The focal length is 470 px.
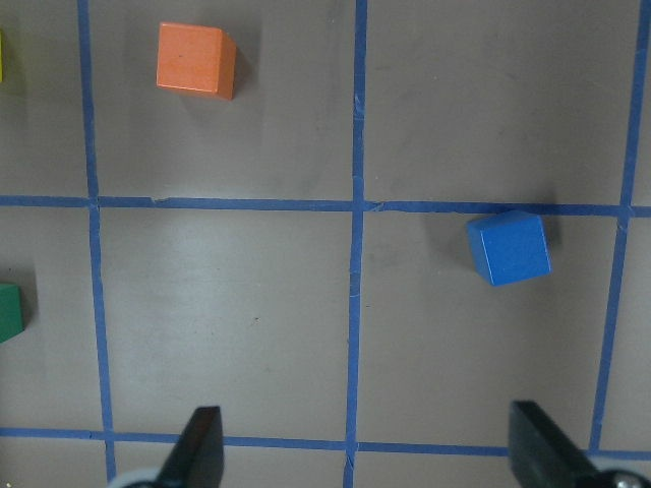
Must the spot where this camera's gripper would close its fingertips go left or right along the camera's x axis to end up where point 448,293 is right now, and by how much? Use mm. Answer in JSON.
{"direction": "right", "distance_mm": 100}

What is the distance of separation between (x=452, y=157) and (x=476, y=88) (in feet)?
0.199

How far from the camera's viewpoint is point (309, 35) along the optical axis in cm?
40.6

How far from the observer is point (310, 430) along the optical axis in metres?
0.469

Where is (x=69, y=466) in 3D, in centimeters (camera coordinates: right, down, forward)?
(-26.7, 23.0, 48.6)

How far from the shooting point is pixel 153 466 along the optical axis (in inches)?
18.98

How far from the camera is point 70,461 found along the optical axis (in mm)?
486

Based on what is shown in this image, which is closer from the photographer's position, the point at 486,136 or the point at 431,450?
the point at 486,136

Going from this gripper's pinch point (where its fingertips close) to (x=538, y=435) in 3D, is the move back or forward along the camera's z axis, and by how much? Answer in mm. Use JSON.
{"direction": "back", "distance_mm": 36}

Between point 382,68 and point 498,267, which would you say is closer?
point 498,267

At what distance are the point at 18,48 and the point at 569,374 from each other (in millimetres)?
586

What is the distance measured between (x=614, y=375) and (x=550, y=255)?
0.134 meters

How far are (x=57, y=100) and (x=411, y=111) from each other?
0.317 meters

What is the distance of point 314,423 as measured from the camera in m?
0.467

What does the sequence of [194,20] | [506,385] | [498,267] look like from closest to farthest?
1. [498,267]
2. [194,20]
3. [506,385]

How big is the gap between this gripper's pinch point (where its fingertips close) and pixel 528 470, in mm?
53

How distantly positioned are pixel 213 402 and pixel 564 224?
0.372 metres

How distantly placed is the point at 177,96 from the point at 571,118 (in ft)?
1.131

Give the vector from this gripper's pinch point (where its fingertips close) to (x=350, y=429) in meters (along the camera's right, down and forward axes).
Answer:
(0.011, 0.125, 0.307)

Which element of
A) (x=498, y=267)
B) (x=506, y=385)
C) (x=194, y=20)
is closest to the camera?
(x=498, y=267)

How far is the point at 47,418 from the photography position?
1.569ft

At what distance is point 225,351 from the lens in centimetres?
45.8

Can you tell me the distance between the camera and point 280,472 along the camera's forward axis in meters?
0.478

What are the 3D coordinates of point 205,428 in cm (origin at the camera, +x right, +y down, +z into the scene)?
(-3.3, 5.1, 13.0)

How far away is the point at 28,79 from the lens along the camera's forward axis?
0.422m

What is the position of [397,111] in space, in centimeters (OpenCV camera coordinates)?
(6.1, -11.6, 41.4)

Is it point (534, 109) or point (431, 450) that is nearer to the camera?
point (534, 109)
